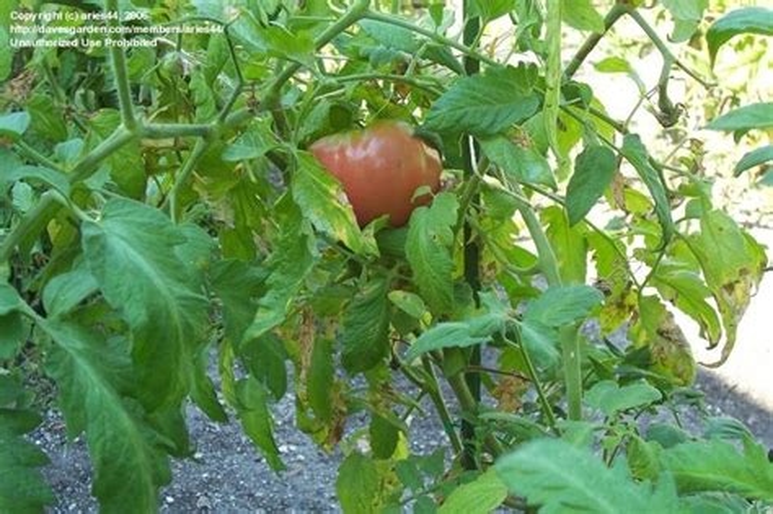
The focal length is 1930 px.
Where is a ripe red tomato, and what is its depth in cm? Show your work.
Location: (380, 170)
Edges: (312, 146), (437, 188)
Size in pixels = sqrt((437 - 312)**2 + (188 - 146)**2) = 132 px
True size ~ 9.6 cm
Depth = focal length * true size / size in pixels = 1930 * 9.6 / 132 = 140.4 cm
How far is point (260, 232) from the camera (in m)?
1.509
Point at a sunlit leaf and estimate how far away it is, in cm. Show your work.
Location: (432, 250)
Edges: (434, 310), (436, 196)
Size in pixels = sqrt((436 - 434)**2 + (310 - 196)**2) = 114 px
True size ~ 7.9 cm
Depth = focal length * true size / size in pixels = 1930 * 7.9 / 114 = 133.7 cm
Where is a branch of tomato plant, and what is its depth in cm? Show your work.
Location: (555, 281)
Edges: (519, 185), (581, 418)
Size in pixels = sqrt((581 - 519)**2 + (418 - 185)**2) = 241 px
True size ~ 17.3 cm
Depth = focal length * true size / size in pixels = 1930 * 17.3 / 241 = 138.5 cm
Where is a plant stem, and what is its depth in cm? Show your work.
Location: (432, 36)
Edges: (367, 12), (499, 64)
Size in pixels = sqrt((499 - 367)**2 + (64 - 12)**2) = 142 px
True size ~ 9.6 cm
Depth = focal length * true size / size in pixels = 1930 * 9.6 / 142 = 130.5 cm
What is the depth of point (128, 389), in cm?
123.0
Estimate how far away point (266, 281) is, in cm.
132.3
